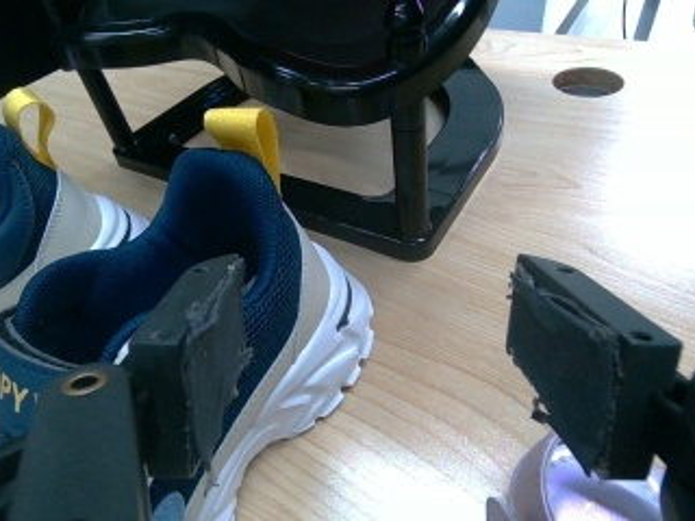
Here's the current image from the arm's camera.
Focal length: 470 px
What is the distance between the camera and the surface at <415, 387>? 8.1 inches
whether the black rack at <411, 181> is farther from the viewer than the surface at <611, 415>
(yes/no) yes
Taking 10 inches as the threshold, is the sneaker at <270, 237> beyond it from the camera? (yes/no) no
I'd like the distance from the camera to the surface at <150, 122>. 15.2 inches
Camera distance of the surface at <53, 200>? 8.6 inches
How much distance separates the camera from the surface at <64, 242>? 8.8 inches
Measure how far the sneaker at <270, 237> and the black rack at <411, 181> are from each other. 3.8 inches
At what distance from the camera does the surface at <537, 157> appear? 12.1 inches
